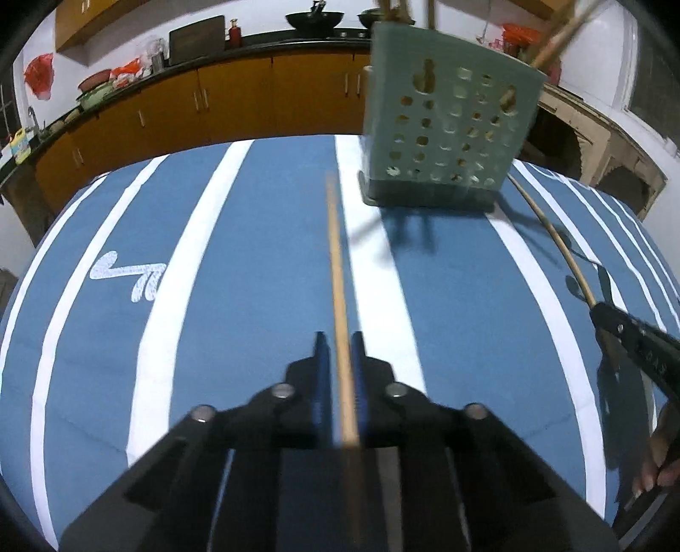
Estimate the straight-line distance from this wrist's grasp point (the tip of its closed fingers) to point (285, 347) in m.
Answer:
0.027

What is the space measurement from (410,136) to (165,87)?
145.7cm

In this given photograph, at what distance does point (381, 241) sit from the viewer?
0.179m

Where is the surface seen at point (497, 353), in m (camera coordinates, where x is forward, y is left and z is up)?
(0.127, -0.091, -0.044)

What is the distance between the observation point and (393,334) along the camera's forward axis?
5.32 inches

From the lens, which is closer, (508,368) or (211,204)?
(508,368)

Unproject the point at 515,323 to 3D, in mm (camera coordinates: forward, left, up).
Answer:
(138, -113, -30)

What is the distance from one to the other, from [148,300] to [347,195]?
6.87 inches

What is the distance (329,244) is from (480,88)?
15.4 cm

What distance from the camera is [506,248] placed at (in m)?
0.182

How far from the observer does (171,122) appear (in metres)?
1.010

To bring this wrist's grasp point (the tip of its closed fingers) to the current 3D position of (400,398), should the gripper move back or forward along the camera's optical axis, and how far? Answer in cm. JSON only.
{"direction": "back", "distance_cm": 5.5}

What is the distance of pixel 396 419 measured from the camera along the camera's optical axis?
0.069m

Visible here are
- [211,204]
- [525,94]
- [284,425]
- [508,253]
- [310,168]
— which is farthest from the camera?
[310,168]

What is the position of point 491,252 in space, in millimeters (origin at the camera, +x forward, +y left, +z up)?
(178, -118, 19)

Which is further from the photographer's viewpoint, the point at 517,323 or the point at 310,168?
the point at 310,168

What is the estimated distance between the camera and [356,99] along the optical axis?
107.2 centimetres

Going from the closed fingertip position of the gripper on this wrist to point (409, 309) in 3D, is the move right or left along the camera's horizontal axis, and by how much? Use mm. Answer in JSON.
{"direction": "right", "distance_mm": 40}

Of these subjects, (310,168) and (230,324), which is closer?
(230,324)

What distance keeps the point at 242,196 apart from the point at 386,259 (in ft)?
0.451

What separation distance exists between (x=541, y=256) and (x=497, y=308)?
9.3 cm

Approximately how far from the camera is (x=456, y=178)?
0.613ft

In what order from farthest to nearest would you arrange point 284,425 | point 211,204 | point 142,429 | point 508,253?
point 211,204 → point 508,253 → point 142,429 → point 284,425

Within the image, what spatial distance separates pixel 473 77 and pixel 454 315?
155 millimetres

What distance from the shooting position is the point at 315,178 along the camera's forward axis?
0.229 meters

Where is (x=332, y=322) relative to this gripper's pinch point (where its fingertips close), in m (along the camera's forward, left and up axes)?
(0.008, 0.003, 0.010)

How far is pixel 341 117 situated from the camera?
115.2 cm
